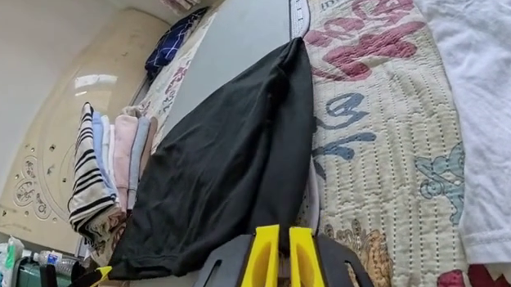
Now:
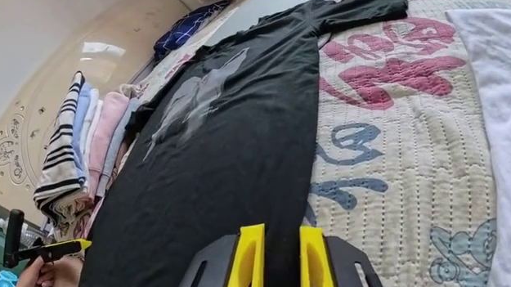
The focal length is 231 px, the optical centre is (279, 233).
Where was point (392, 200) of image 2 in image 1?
[381, 145]
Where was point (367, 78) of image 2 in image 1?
[346, 56]
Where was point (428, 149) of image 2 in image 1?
[402, 101]
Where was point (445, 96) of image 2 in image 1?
[411, 56]
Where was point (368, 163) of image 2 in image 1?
[358, 123]
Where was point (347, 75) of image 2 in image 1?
[329, 57]
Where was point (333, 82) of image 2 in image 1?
[319, 65]
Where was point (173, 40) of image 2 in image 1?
[162, 56]
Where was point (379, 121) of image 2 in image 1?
[362, 88]
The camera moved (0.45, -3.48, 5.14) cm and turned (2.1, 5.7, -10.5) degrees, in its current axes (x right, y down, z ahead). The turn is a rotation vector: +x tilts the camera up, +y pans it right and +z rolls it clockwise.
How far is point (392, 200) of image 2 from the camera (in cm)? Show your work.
In image 1: (381, 145)
Lens distortion: too large to triangulate
Depth by eye: about 16.5 cm
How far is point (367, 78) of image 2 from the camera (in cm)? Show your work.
In image 1: (346, 56)
Lens distortion: too large to triangulate
Depth by eye: about 23.1 cm
